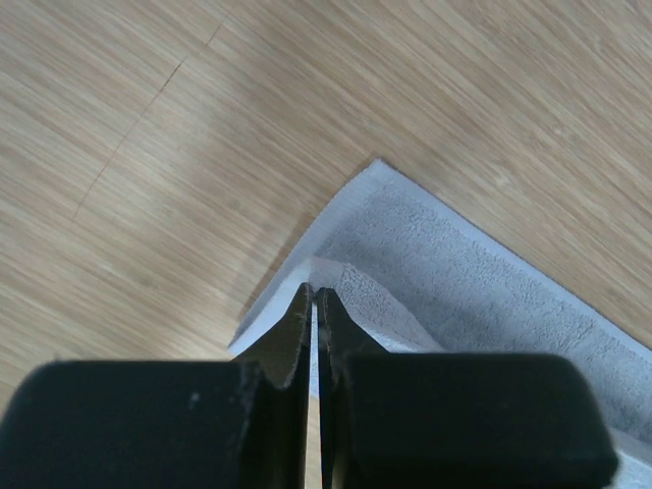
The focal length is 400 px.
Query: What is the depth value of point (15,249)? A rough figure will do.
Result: Around 22 cm.
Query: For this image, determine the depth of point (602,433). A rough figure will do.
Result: I'd say 3 cm.
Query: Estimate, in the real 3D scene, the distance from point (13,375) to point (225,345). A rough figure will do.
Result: About 14 cm.
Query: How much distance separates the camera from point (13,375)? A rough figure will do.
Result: Estimated at 25 cm.
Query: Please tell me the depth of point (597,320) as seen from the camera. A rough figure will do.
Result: Close to 22 cm.
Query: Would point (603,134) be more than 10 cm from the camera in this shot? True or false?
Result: True
